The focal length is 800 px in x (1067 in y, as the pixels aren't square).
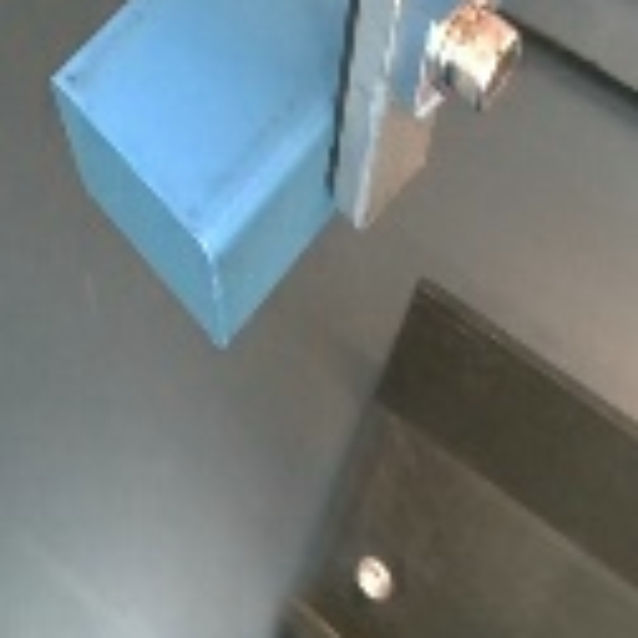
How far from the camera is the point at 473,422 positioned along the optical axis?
29.7 centimetres

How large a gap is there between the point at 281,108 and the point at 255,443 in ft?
0.604

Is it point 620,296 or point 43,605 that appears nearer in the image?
point 43,605

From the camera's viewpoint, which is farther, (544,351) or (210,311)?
(544,351)

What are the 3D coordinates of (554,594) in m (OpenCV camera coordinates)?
(0.081, 0.072, 0.293)

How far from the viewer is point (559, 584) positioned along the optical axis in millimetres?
294

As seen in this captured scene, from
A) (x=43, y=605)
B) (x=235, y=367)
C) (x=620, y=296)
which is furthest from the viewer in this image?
(x=620, y=296)

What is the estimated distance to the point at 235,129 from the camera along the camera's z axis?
5.22 inches

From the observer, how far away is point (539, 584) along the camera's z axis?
0.964 feet

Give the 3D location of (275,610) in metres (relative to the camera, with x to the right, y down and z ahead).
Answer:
(-0.016, 0.078, 0.291)

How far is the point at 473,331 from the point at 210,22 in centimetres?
16.9

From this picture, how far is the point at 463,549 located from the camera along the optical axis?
29.5 cm

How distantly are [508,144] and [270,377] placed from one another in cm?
13.1

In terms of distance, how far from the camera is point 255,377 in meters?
0.314

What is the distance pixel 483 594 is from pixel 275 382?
0.094 m

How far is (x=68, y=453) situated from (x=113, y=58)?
18.8 centimetres

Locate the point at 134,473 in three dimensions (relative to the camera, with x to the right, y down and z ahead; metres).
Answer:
(-0.070, 0.044, 0.299)

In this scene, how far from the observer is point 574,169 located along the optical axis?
0.350 meters

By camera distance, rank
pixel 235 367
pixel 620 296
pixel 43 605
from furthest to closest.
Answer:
1. pixel 620 296
2. pixel 235 367
3. pixel 43 605

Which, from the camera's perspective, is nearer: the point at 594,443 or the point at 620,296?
the point at 594,443

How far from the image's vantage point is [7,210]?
1.065ft

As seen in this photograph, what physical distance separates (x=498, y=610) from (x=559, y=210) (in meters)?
0.129

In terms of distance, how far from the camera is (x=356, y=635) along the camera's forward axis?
283 millimetres
